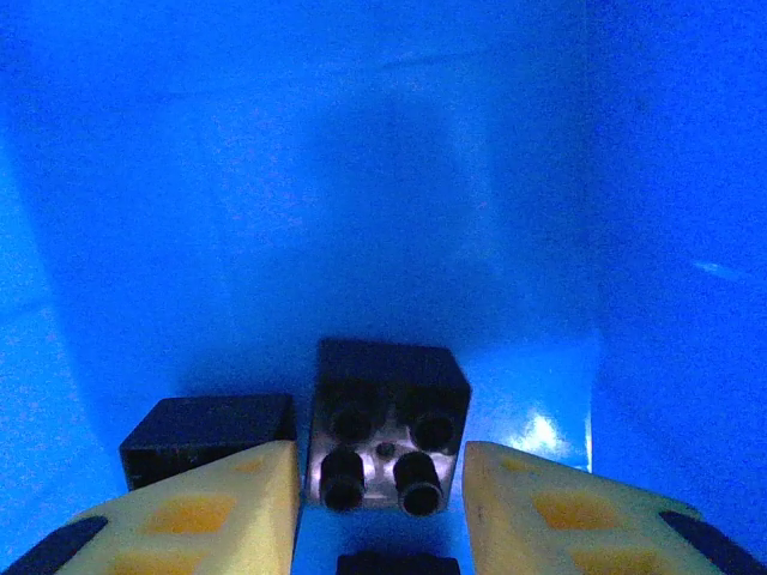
the black lego at (386, 419) measured width: 0.031 m
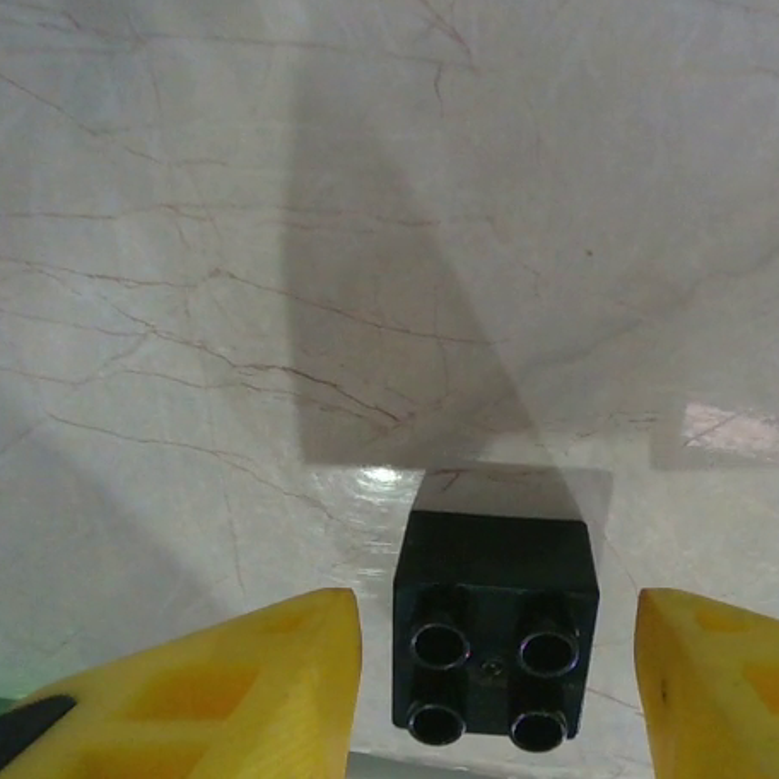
the small black square plastic brick at (496, 651) measured width: 0.031 m
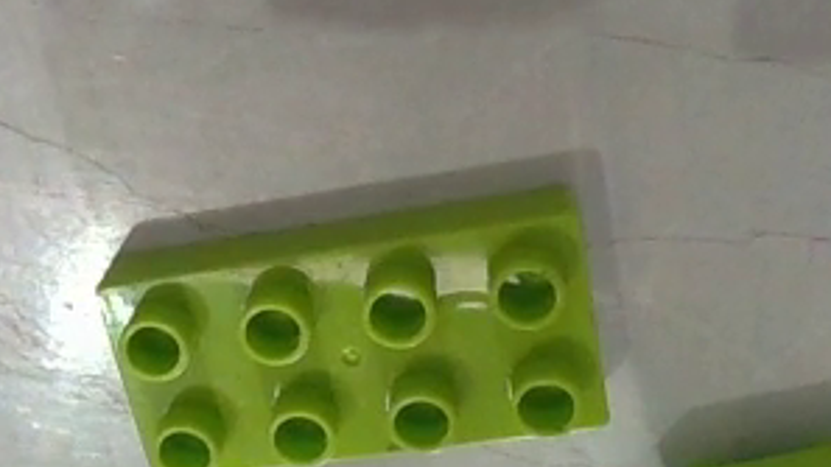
the eight-stud green brick at (359, 334) measured width: 0.032 m
